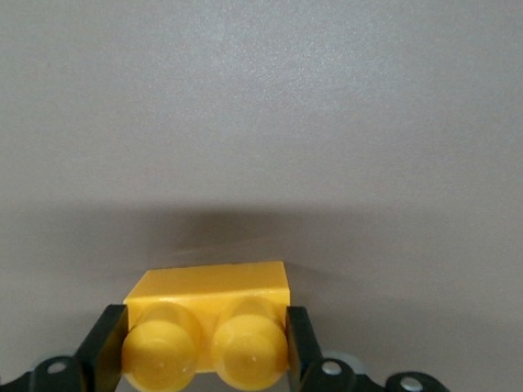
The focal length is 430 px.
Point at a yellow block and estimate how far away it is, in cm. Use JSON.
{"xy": [201, 317], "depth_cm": 15.7}
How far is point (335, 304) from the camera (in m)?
0.19
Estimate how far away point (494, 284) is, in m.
0.18
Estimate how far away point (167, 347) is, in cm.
14.2
